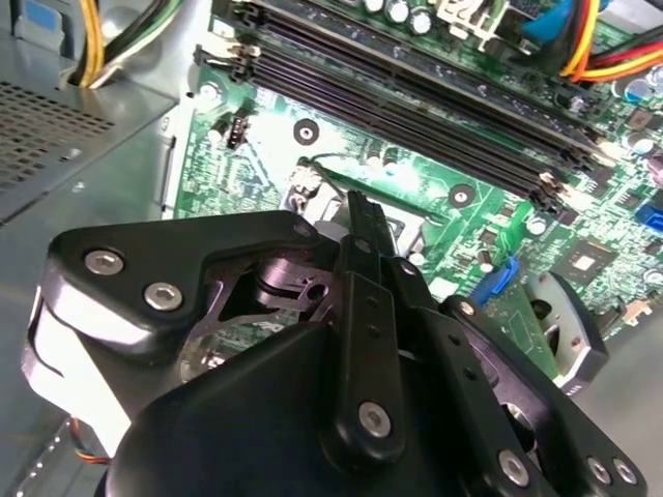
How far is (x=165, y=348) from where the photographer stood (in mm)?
68

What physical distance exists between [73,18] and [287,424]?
0.629 feet

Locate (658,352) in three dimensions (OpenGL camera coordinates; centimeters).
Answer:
(17.7, -5.8, -21.9)

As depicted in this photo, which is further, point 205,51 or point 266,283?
point 205,51

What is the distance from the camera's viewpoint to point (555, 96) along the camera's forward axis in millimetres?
157

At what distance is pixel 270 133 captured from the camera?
17.9cm

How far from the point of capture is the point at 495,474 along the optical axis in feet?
0.20

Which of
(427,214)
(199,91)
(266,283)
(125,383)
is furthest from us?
(427,214)

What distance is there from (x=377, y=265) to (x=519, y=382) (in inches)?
1.82

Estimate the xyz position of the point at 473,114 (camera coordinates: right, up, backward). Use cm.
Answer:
(5.6, 5.2, -16.1)

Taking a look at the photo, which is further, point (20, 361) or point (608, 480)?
point (20, 361)

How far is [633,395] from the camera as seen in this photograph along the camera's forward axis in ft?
0.78

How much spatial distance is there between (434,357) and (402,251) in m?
0.12

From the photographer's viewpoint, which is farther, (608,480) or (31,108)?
(31,108)

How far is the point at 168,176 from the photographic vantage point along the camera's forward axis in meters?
0.20

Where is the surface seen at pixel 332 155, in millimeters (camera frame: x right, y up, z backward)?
(1, 40, -182)

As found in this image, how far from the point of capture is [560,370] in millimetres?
148

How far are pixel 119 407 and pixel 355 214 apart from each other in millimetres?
99

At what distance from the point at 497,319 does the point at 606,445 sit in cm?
10.4

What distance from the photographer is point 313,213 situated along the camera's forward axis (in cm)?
19.5

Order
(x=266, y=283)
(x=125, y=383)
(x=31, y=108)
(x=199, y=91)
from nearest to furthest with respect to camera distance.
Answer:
(x=125, y=383) → (x=266, y=283) → (x=31, y=108) → (x=199, y=91)

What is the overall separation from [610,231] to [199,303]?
0.19 metres

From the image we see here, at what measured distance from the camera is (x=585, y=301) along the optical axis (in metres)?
0.21
